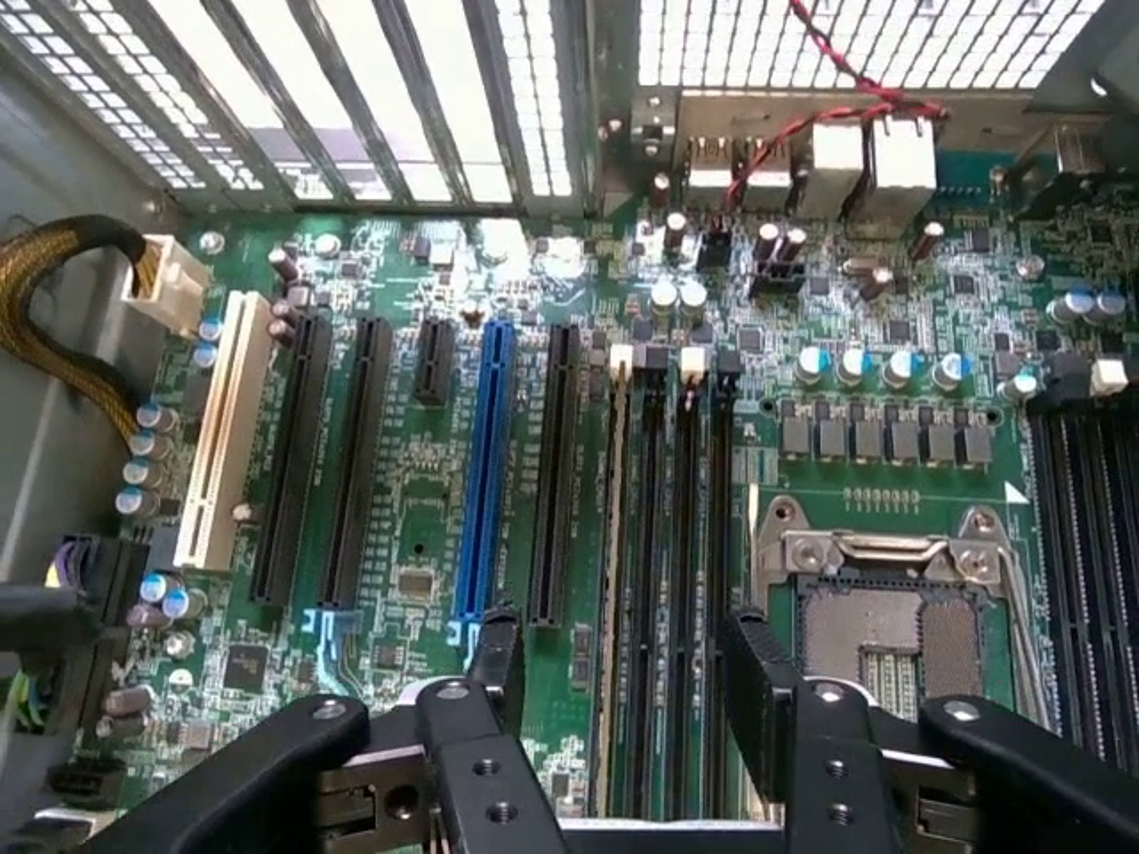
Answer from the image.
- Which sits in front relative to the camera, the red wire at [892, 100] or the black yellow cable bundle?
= black yellow cable bundle
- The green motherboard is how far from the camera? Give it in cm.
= 20.2
